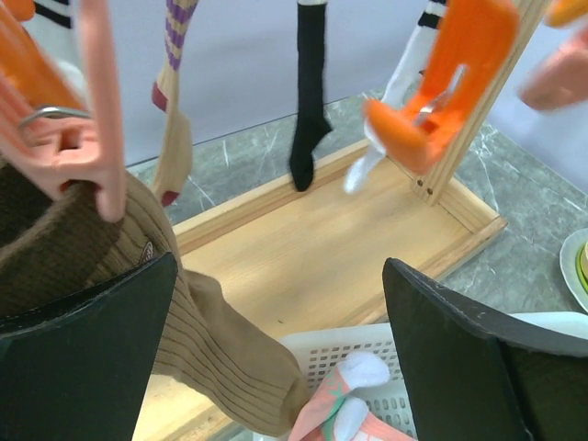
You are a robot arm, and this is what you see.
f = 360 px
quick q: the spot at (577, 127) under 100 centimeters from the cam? Yep
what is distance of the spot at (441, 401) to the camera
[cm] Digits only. 9.1
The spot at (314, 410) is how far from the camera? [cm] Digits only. 30.2
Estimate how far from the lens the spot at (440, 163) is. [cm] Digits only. 50.2
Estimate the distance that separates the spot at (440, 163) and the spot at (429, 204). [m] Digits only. 0.078
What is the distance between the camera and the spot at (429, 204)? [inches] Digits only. 21.9
